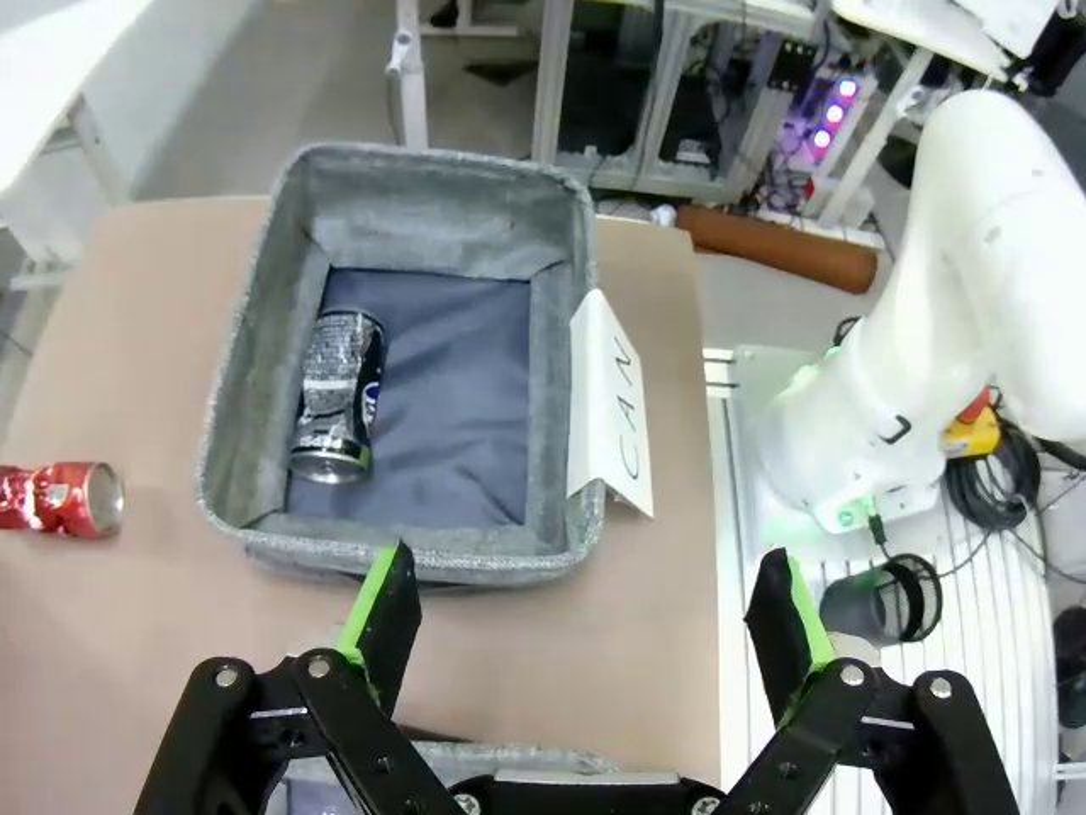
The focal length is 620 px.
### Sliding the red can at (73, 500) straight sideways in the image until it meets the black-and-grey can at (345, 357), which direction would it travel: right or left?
right

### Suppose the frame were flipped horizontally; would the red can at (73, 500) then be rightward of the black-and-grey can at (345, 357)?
yes

